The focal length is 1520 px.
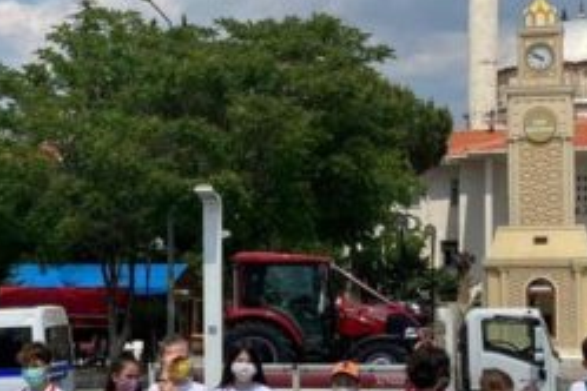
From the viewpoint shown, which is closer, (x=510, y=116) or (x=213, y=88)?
(x=213, y=88)

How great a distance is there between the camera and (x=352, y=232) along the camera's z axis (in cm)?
4288

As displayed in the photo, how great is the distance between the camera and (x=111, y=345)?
38132mm

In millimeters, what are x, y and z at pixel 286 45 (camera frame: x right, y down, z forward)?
(-197, -3861, 39547)

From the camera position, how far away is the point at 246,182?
35743mm

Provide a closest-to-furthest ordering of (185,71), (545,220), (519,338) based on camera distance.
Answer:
(519,338) < (185,71) < (545,220)

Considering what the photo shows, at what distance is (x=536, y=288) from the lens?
182 ft

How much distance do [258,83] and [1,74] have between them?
7.24 m

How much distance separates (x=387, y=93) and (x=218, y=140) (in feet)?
26.4

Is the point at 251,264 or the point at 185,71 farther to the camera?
the point at 185,71

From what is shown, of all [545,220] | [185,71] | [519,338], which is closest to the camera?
[519,338]

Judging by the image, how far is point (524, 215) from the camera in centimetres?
5917

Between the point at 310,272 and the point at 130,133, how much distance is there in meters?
9.89

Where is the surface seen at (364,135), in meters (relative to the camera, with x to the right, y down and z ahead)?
(1.81, -1.55, 39.77)

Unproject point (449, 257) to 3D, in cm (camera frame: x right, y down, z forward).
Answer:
(802, 326, 7976)

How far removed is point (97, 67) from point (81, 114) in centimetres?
200

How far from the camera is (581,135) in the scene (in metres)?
78.6

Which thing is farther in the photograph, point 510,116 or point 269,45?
point 510,116

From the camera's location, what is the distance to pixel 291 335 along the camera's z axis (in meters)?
25.5

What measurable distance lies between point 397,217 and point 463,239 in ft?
108

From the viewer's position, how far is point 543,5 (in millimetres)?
60143

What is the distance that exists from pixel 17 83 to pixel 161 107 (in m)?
4.68

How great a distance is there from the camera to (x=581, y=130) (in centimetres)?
7971
